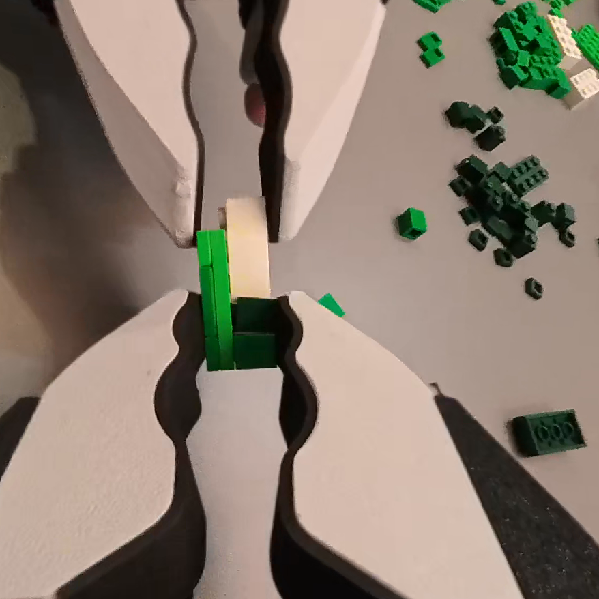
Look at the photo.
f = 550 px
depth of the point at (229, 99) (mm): 223
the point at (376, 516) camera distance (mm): 73
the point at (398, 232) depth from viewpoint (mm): 243
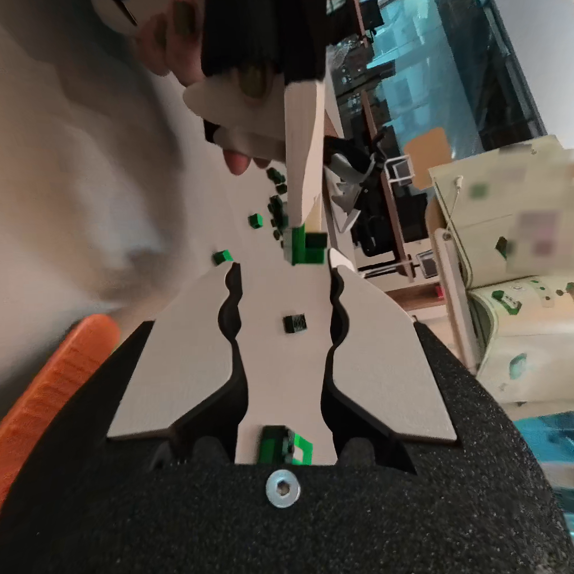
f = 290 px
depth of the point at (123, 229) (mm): 138
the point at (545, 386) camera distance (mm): 396
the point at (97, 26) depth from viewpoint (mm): 151
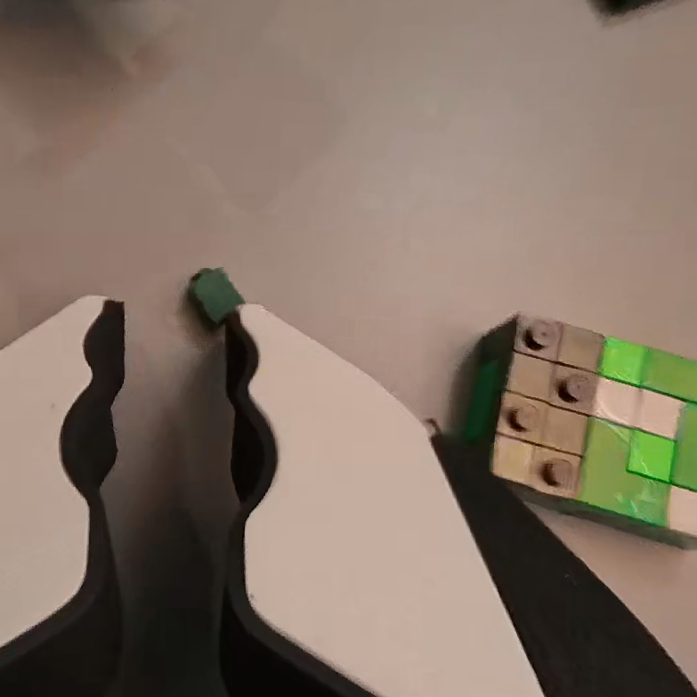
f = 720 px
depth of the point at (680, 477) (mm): 149
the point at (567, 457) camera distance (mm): 145
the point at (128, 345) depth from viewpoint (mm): 145
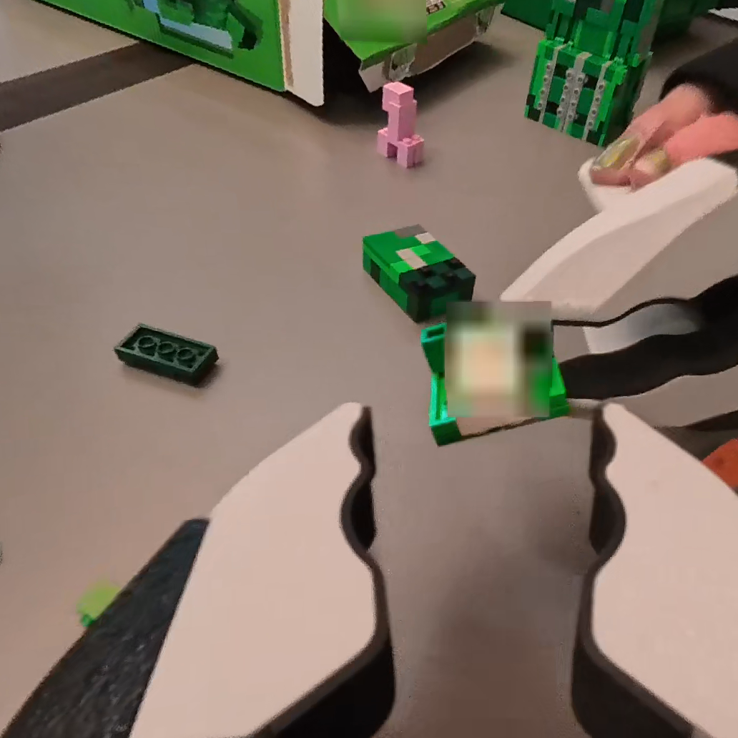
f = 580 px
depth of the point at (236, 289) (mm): 284
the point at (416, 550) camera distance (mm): 185
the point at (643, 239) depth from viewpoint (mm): 120
